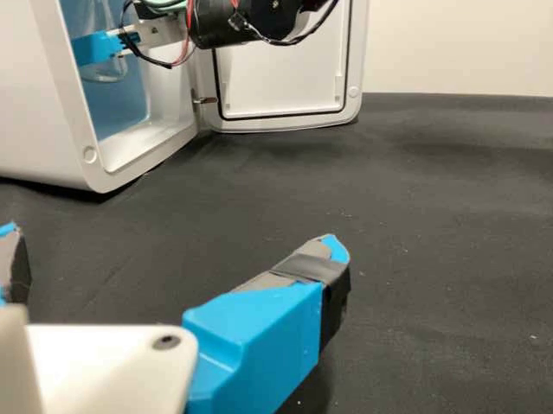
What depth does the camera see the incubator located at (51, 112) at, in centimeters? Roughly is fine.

39

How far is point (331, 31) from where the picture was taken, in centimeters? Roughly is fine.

59

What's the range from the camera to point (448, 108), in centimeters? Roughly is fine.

70

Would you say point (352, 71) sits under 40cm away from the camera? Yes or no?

no

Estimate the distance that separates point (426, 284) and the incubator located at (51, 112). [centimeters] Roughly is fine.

38

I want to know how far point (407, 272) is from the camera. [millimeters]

316

